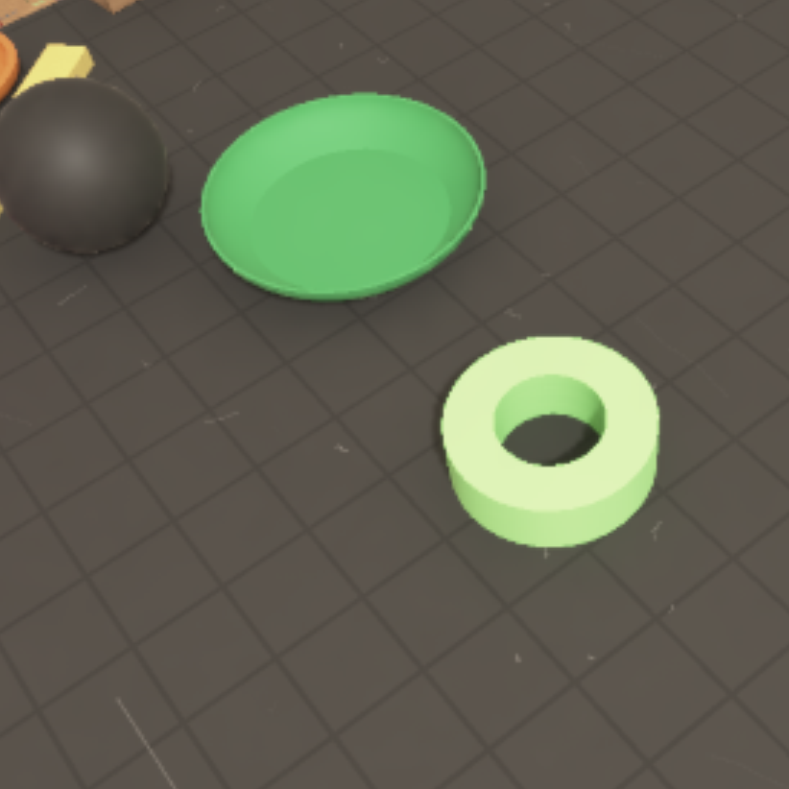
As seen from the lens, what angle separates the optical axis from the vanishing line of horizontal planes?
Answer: 51 degrees
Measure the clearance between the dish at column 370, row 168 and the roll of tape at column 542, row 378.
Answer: 4 cm
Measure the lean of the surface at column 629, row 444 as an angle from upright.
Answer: 90 degrees
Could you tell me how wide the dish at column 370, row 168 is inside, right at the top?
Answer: 9 cm
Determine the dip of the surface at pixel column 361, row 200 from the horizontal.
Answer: 0 degrees
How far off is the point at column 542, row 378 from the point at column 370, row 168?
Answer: 13 cm
